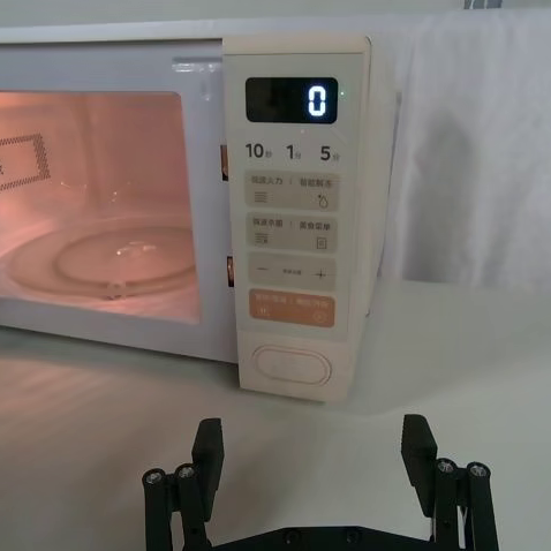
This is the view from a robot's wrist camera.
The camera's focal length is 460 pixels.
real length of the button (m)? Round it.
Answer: 0.06 metres
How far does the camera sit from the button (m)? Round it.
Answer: 0.32 metres
